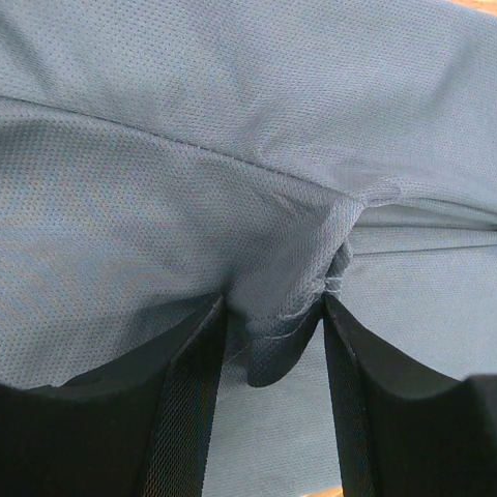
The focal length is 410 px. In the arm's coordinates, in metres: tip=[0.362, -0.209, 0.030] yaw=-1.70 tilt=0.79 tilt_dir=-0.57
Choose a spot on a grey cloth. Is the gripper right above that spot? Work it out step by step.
Grey cloth: at (158, 154)
Spot straight below the gripper: (272, 304)
Gap right in the image ≈ -0.037 m
Gap up in the image ≈ 0.053 m
Image right, in the arm's axes = (cos(yaw), sin(yaw)) = (cos(-1.70), sin(-1.70)) = (-0.129, -0.992)
Image up, in the arm's axes = (-sin(yaw), cos(yaw)) = (0.992, -0.129)
Move = gap right × image right + gap up × image up = -0.037 × (-0.129, -0.992) + 0.053 × (0.992, -0.129) = (0.057, 0.030) m
Target = tip + move = (0.362, -0.209) + (0.057, 0.030) = (0.419, -0.179) m
Length of the move = √(0.057² + 0.030²) = 0.064 m
Lined up (within 0.02 m)? 0.064 ≥ 0.02, so no
